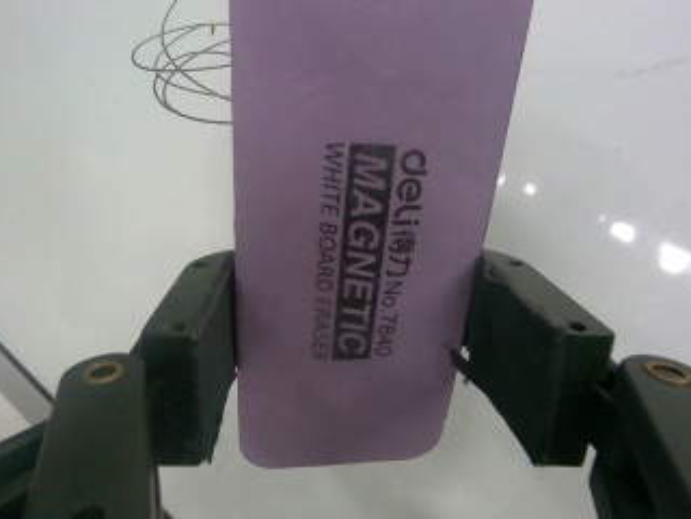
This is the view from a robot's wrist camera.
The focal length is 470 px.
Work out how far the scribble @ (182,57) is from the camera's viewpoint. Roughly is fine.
The scribble @ (182,57) sits about 8 inches away.
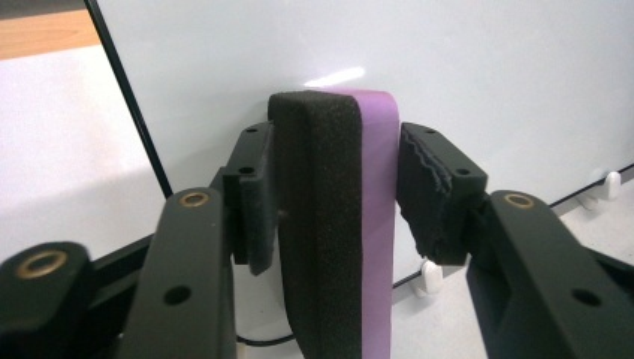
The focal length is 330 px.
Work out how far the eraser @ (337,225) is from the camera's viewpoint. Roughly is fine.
The eraser @ (337,225) sits about 4 inches away.
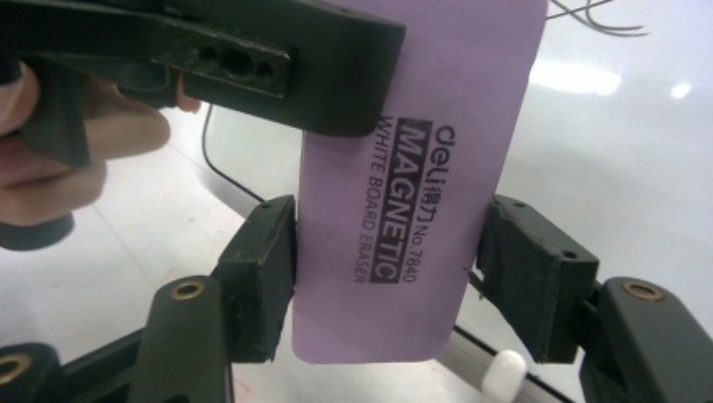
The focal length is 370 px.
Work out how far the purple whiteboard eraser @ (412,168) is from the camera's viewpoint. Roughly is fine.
The purple whiteboard eraser @ (412,168) sits about 3 inches away.
